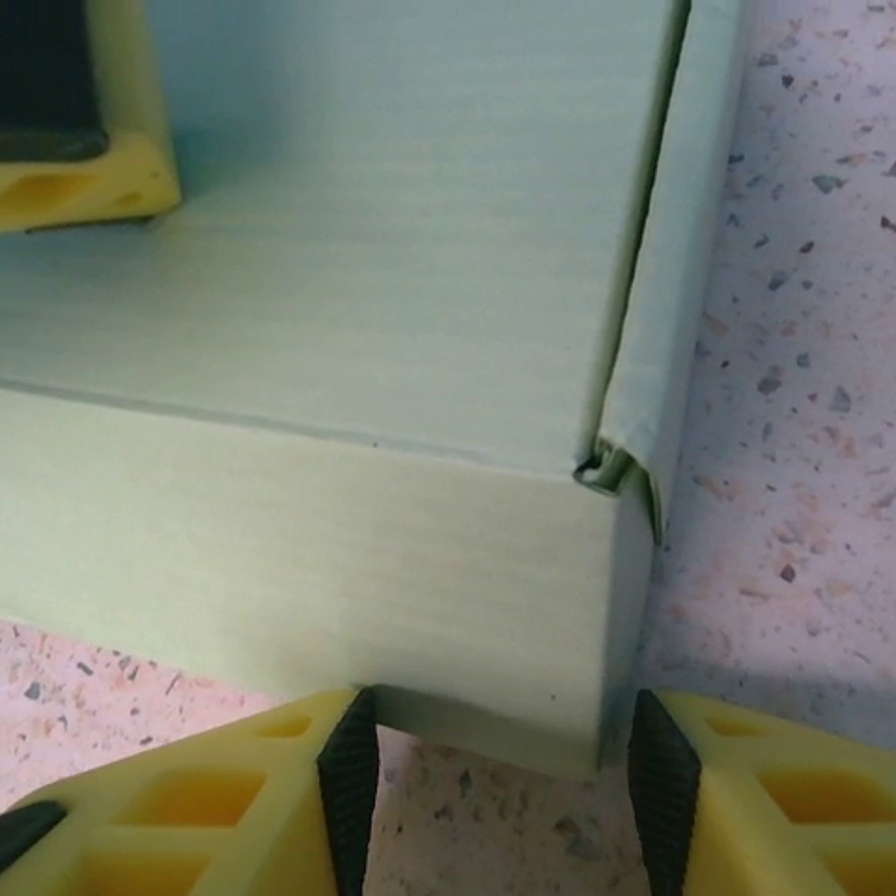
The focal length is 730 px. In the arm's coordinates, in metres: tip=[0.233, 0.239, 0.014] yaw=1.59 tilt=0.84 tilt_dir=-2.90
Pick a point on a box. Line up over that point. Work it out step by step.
Box: at (329, 428)
Going straight down, the gripper lands at: (506, 726)
Offset right in the image ≈ -0.007 m
Offset up in the image ≈ 0.026 m
Image right, in the arm's axes = (cos(yaw), sin(yaw)) = (cos(1.59), sin(1.59)) = (-0.019, 1.000)
Image up, in the arm's axes = (-sin(yaw), cos(yaw)) = (-1.000, -0.019)
Move = offset right × image right + offset up × image up = -0.007 × (-0.019, 1.000) + 0.026 × (-1.000, -0.019) = (-0.026, -0.007) m
New position = tip + move = (0.233, 0.239) + (-0.026, -0.007) = (0.207, 0.232) m
Length of the move = √((-0.026)² + (-0.007)²) = 0.027 m
Lined up before moving (within 0.02 m)? 0.027 ≥ 0.02, so no
